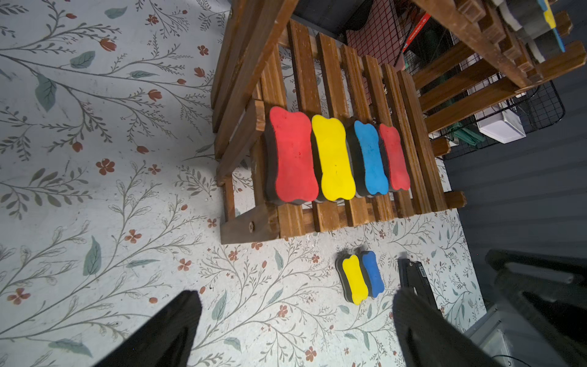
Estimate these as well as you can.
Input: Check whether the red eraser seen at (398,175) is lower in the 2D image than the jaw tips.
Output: nope
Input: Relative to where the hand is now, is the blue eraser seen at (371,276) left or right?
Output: right
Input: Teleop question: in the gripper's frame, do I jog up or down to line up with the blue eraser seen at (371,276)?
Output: down
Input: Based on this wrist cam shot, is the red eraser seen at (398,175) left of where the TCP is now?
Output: nope
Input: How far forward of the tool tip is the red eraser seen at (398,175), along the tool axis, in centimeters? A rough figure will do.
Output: 13
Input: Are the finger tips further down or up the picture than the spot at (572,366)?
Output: up
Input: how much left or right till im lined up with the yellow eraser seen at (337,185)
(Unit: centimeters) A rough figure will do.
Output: right by 4
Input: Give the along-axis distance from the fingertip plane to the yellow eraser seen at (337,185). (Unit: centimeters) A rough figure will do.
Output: 9
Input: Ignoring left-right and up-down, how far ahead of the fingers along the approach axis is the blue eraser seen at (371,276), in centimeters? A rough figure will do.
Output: 19
